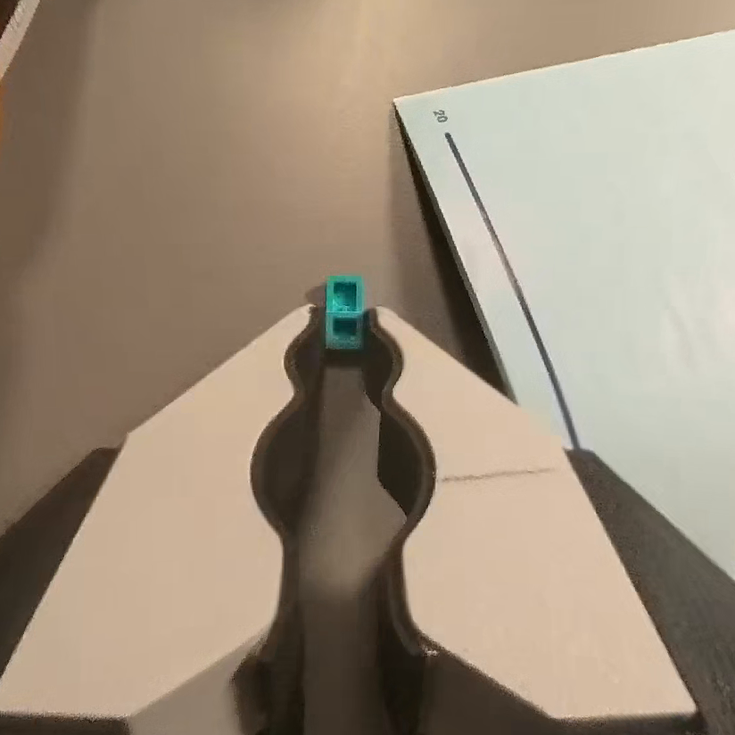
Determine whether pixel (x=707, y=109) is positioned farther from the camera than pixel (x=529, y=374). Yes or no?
Yes.
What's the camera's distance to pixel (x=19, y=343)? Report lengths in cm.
15.0
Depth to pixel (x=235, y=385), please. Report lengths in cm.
10.8
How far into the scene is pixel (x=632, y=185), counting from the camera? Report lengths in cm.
16.1
